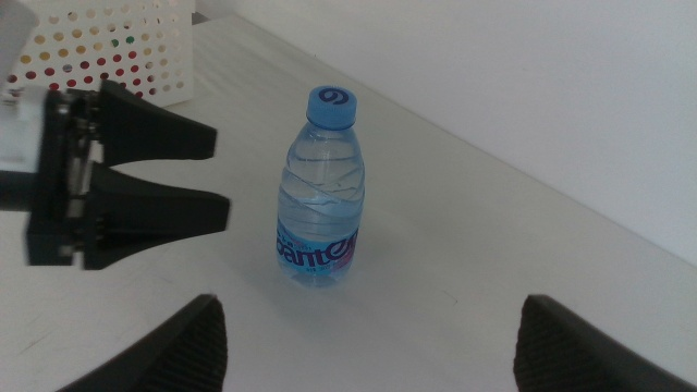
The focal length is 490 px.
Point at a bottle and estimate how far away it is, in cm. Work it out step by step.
Location: (322, 180)
Endpoints: (281, 183), (364, 188)
Size in the image = sqrt((364 - 281)^2 + (188 - 183)^2) = 83 px
Real size: about 5.9 cm
Distance = focal length * real size / size in the image = 490 * 5.9 / 83 = 34.8 cm
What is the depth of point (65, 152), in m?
0.23
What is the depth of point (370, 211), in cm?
48.0
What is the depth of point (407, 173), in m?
0.53
